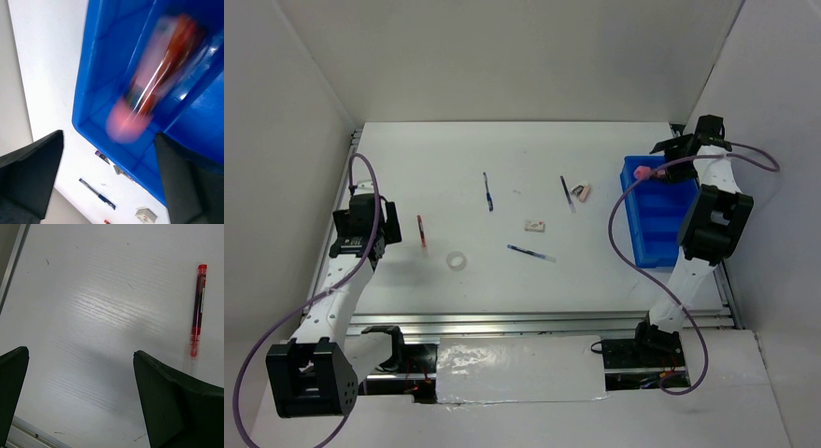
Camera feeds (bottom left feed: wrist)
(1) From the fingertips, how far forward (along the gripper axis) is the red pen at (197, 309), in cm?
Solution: About 8.8 centimetres.
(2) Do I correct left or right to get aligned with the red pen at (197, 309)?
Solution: Right.
